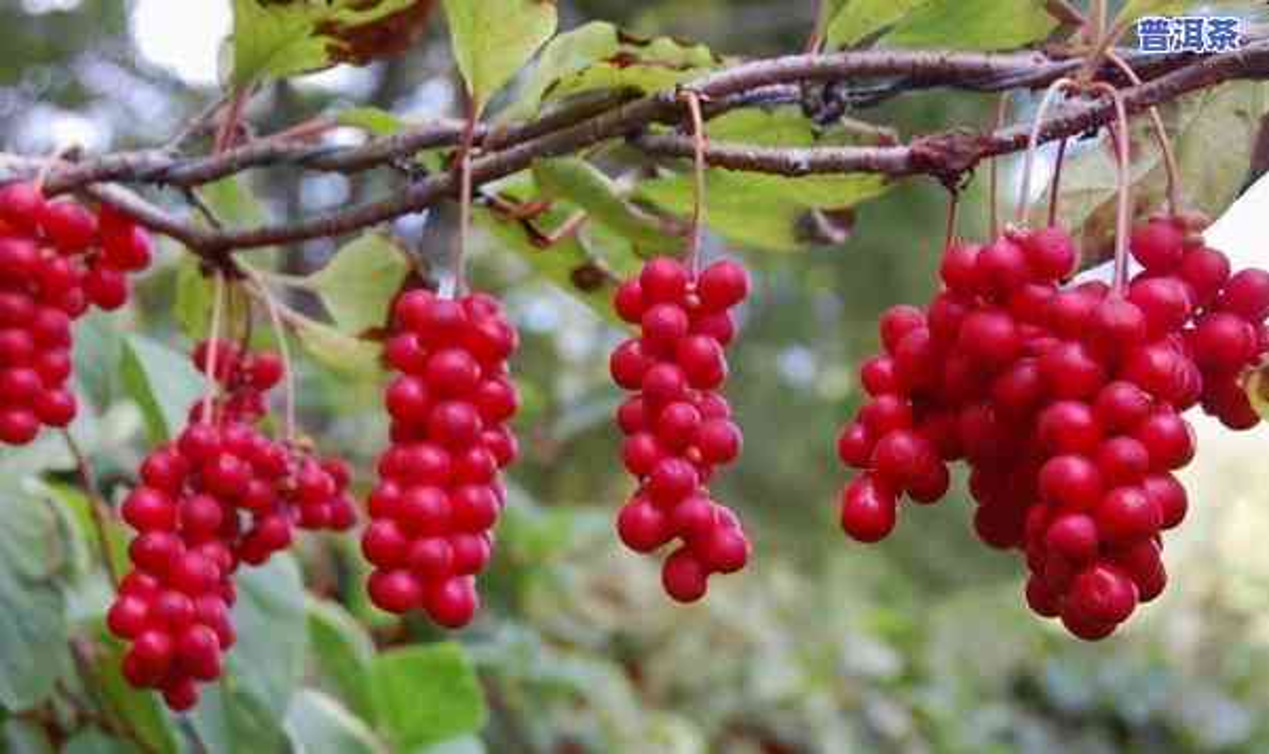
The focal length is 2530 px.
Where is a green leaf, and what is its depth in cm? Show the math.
Position in the image: (761, 189)
Edges: (640, 191), (885, 180)
Size in the image = sqrt((885 - 640)^2 + (191 - 180)^2) = 245 px
Real size: about 4.1 cm
Distance = focal length * real size / size in the image = 2530 * 4.1 / 245 = 42.3 cm
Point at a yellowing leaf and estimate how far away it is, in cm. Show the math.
Position in the image: (609, 66)
Edges: (528, 77), (712, 53)
Size in the image = sqrt((712 - 528)^2 + (77 - 53)^2) = 186 px
Real size: about 2.8 cm
Distance = focal length * real size / size in the image = 2530 * 2.8 / 186 = 38.1 cm
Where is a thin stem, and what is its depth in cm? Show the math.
Position in the image: (1120, 189)
Edges: (1118, 89), (1122, 294)
Size in the image = sqrt((1122 - 1118)^2 + (294 - 89)^2) = 205 px
Real size: about 2.6 cm
Distance = focal length * real size / size in the image = 2530 * 2.6 / 205 = 32.1 cm
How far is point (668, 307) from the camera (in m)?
0.352
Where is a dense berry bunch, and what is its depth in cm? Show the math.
Position in the image: (1058, 408)
Edges: (847, 531), (1265, 281)
Size in the image = sqrt((1265 - 847)^2 + (531 - 281)^2) = 487 px
Real size: about 6.2 cm
Distance = focal length * real size / size in the image = 2530 * 6.2 / 487 = 32.2 cm
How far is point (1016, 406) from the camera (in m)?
0.322
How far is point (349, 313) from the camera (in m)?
0.461
